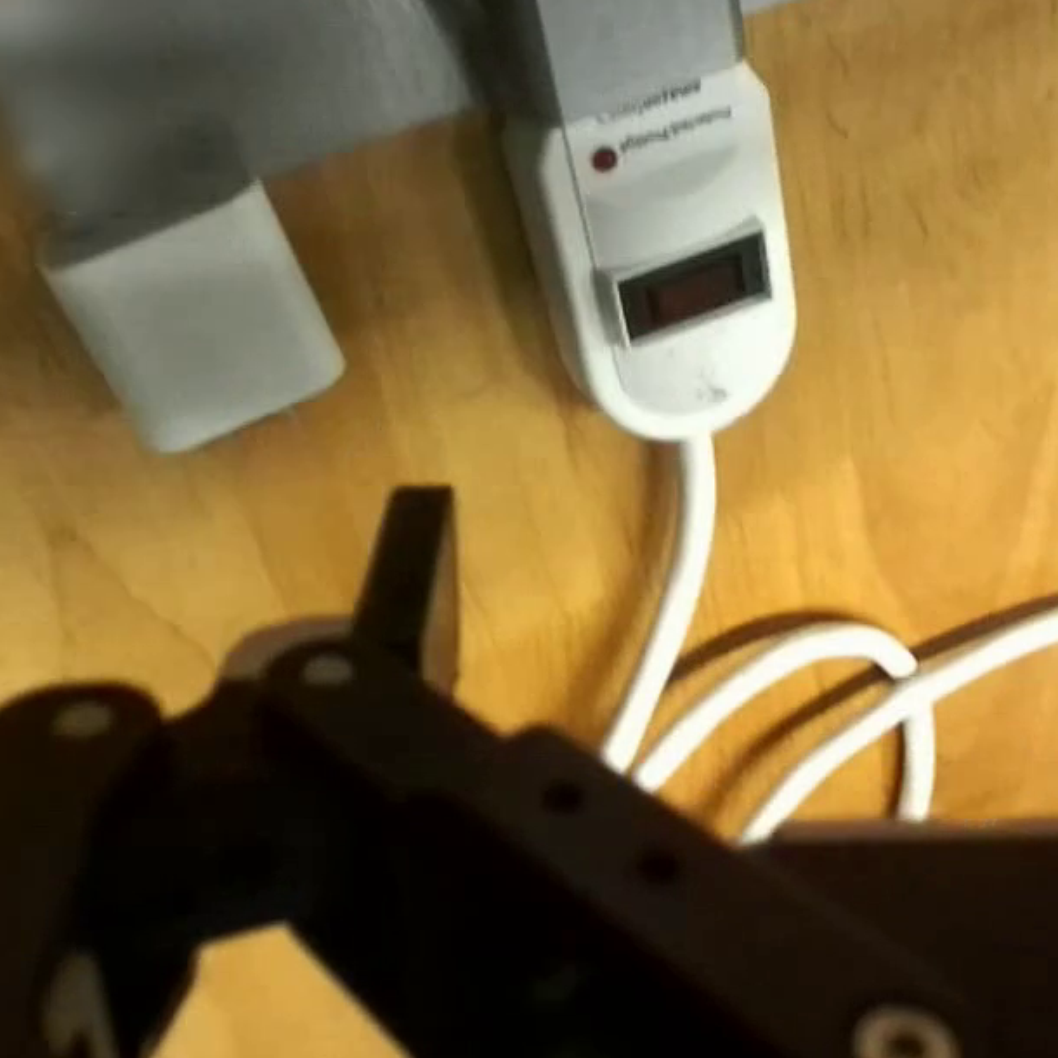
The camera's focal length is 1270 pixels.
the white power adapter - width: 1.6 in
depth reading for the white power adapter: 9.2 in
